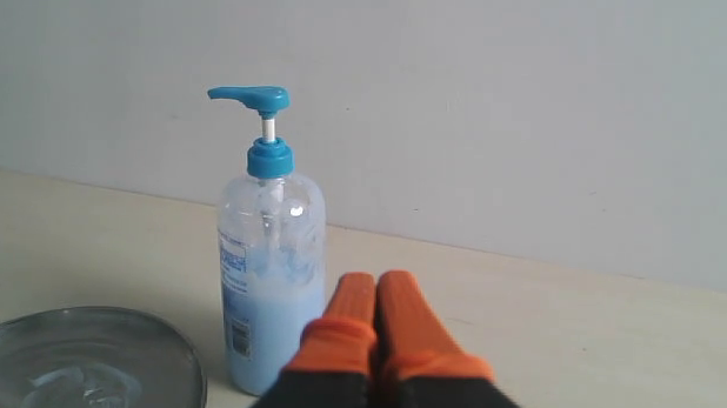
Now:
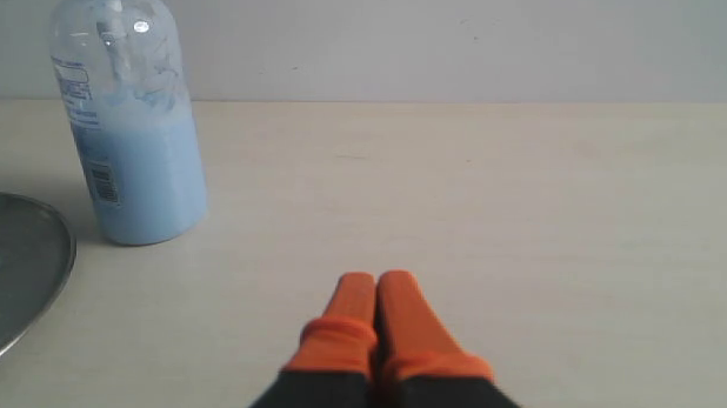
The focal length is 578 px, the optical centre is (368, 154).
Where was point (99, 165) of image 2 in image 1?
[239, 323]
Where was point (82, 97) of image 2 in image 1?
[238, 268]
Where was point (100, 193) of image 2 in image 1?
[235, 345]
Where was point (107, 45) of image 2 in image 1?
[266, 226]
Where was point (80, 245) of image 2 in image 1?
[210, 387]
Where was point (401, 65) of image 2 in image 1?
[522, 223]
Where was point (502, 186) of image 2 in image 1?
[618, 390]
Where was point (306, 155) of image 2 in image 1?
hidden
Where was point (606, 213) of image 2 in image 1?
out of view
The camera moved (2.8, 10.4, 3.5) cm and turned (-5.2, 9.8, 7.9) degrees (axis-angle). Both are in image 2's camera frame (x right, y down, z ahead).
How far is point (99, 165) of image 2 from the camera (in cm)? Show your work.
Match in image 1: (239, 323)
Lens distortion: small
Without the rotation = (239, 323) rotated by (5.2, -9.8, -7.9) degrees = (157, 298)
Disparity in y = 298 - 165 = 133 px
Pixels from centre = 298 - 154 = 144 px
Depth = (focal length × move down - pixels from centre × move ahead) / disparity = (578 × 10.4 - 144 × 3.5) / 133 = (6011.2 - 504) / 133 = 5507.2 / 133 = 41.4 cm
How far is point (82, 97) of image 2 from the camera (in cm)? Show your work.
Match in image 1: (238, 268)
Lens distortion: small
Without the rotation = (238, 268) rotated by (5.2, -9.8, -7.9) degrees = (146, 243)
Disparity in y = 243 - 97 = 146 px
Pixels from centre = 243 - 154 = 89 px
Depth = (focal length × move down - pixels from centre × move ahead) / disparity = (578 × 10.4 - 89 × 3.5) / 146 = (6011.2 - 311.5) / 146 = 5699.7 / 146 = 39.0 cm
